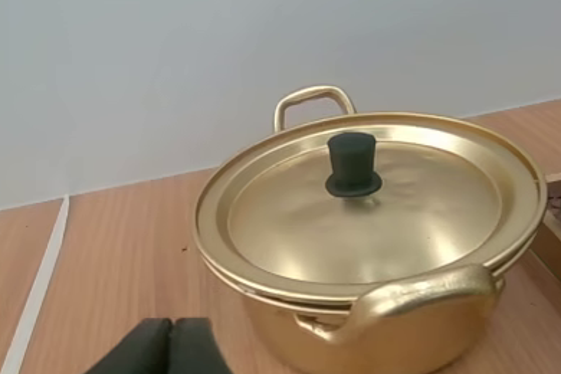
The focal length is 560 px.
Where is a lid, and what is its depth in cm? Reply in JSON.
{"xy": [341, 204], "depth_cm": 26.8}
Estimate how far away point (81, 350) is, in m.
0.331
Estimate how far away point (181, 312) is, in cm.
34.4
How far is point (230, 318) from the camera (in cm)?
33.2
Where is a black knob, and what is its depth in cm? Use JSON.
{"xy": [354, 179], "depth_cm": 27.4}
